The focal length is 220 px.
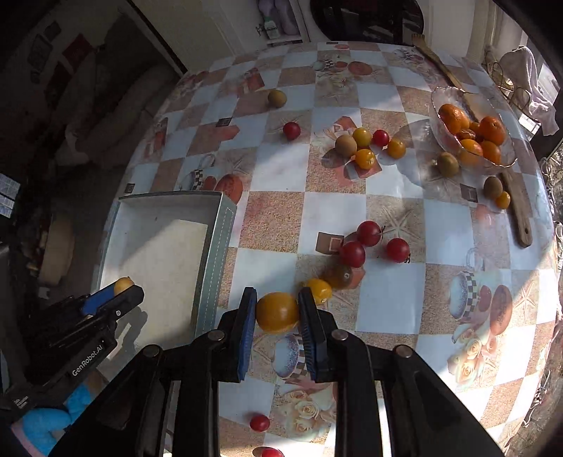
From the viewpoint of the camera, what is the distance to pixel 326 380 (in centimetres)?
6.2

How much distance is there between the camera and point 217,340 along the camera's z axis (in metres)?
0.072

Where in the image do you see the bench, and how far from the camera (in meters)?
[387,210], 0.192 meters

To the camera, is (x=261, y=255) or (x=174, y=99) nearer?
(x=261, y=255)

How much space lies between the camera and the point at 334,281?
17.6 centimetres

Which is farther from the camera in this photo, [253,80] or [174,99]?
[174,99]

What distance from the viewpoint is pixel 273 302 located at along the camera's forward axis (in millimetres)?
112

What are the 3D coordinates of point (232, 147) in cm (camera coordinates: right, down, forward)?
(-5.9, -12.7, 27.3)

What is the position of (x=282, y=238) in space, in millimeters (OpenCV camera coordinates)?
(7, -2, 216)

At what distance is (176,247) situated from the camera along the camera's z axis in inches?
9.88

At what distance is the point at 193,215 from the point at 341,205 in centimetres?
17.6

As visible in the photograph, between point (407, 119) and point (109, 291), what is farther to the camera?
point (407, 119)

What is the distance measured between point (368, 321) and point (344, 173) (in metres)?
0.152

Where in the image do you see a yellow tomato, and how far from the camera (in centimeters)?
(276, 313), 10.9 centimeters

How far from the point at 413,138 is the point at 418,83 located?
0.142 metres

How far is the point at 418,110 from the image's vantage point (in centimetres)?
20.8

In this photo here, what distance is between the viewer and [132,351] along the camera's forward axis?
0.756 ft

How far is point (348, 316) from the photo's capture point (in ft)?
0.584

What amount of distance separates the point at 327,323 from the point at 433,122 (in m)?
0.247
